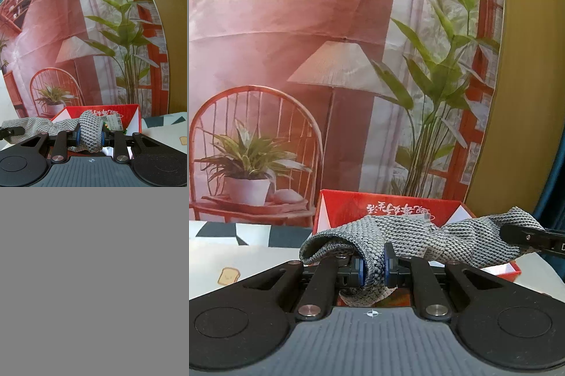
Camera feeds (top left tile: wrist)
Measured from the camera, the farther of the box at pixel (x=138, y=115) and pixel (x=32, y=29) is pixel (x=32, y=29).
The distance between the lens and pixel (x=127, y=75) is 21 inches.
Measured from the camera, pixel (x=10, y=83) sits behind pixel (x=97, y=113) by 13 inches.
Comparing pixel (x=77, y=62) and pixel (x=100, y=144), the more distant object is pixel (x=77, y=62).
